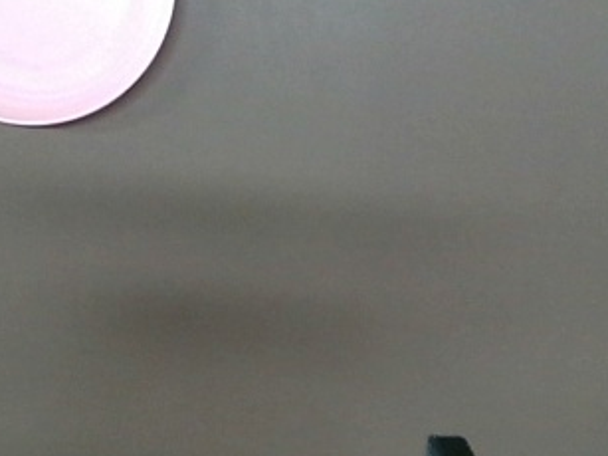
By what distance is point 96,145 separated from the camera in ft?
1.763

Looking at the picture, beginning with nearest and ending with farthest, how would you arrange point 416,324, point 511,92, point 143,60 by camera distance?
1. point 143,60
2. point 511,92
3. point 416,324

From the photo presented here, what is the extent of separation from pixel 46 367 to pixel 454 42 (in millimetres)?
382

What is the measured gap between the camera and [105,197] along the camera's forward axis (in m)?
0.547

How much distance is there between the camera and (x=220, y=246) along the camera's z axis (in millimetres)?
561

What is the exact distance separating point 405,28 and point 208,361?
282 millimetres

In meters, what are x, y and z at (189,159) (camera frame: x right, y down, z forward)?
(-0.083, -0.049, 0.545)

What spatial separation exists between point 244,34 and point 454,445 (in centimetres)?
42.0

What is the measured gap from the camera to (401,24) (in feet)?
1.748

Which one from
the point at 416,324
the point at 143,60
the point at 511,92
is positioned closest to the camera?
the point at 143,60

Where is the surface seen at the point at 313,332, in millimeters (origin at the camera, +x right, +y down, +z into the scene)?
(6, 76, 581)

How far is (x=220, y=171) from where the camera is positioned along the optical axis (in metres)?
0.548

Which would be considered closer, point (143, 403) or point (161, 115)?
point (161, 115)

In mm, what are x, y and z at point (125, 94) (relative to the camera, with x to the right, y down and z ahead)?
(-126, -94, 530)

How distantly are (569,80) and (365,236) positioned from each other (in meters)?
0.182

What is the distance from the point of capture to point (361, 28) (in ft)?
1.744

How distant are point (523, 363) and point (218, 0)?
34.9 centimetres

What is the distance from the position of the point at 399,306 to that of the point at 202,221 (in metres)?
0.158

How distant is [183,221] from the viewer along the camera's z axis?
554 millimetres

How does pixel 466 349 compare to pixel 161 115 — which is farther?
pixel 466 349

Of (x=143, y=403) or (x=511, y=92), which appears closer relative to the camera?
(x=511, y=92)

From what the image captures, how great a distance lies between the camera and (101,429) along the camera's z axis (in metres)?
0.587

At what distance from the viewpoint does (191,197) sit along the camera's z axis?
0.551 meters
